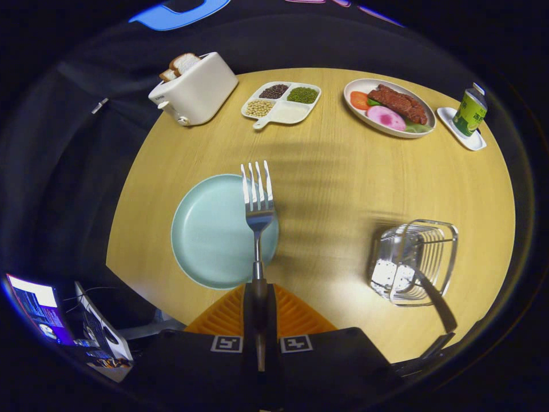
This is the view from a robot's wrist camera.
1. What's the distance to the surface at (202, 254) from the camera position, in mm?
304 millimeters
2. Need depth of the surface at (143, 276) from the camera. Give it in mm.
340 millimeters
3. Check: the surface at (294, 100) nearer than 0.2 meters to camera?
no
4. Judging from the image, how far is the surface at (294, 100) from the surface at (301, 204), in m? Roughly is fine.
0.27 meters
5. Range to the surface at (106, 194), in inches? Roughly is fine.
26 inches
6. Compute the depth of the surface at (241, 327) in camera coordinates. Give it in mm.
75 millimeters
